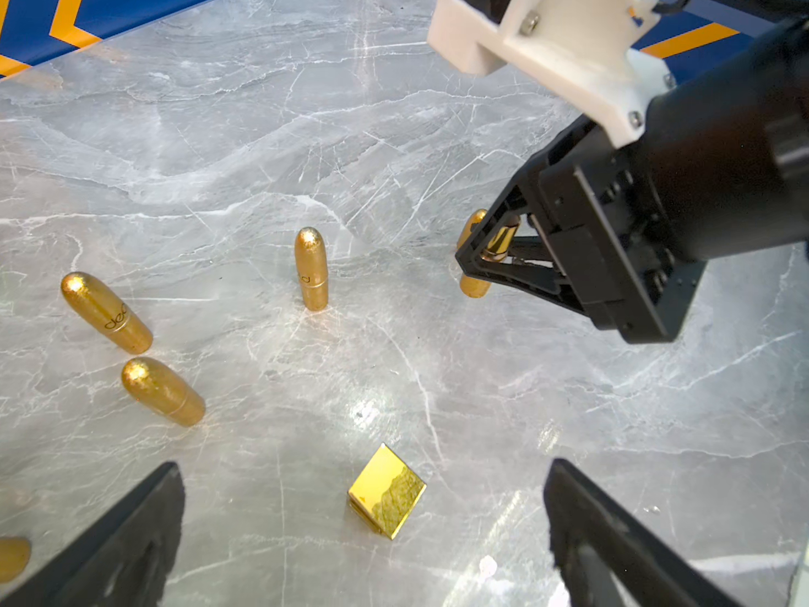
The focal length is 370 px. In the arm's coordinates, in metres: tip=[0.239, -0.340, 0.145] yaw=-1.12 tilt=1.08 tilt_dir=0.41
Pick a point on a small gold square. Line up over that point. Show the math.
Small gold square: at (387, 488)
Where the gripper would land: (357, 500)
Error right in the image ~ 0.011 m
Error up in the image ~ 0.005 m
Image right, in the arm's axes = (cos(yaw), sin(yaw)) = (cos(-1.12), sin(-1.12)) = (0.436, -0.900)
Image up, in the arm's axes = (-sin(yaw), cos(yaw)) = (0.900, 0.436)
Move = error right * image right + error up * image up = 0.011 * (0.436, -0.900) + 0.005 * (0.900, 0.436) = (0.009, -0.008) m
Target = tip + move = (0.239, -0.340) + (0.009, -0.008) = (0.248, -0.348) m
Length of the move = sqrt(0.009**2 + (-0.008)**2) = 0.012 m
Lined up before moving (within 0.02 m)? 0.012 < 0.02, so yes
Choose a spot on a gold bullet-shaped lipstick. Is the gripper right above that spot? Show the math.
Gold bullet-shaped lipstick: at (93, 300)
Where the gripper would land: (357, 500)
Error right in the image ~ -0.138 m
Error up in the image ~ 0.087 m
Image right, in the arm's axes = (cos(yaw), sin(yaw)) = (cos(-1.12), sin(-1.12)) = (0.436, -0.900)
Image up, in the arm's axes = (-sin(yaw), cos(yaw)) = (0.900, 0.436)
Move = error right * image right + error up * image up = -0.138 * (0.436, -0.900) + 0.087 * (0.900, 0.436) = (0.018, 0.162) m
Target = tip + move = (0.239, -0.340) + (0.018, 0.162) = (0.257, -0.178) m
Length of the move = sqrt(0.018**2 + 0.162**2) = 0.163 m
Lined up (within 0.02 m)? 0.163 >= 0.02, so no
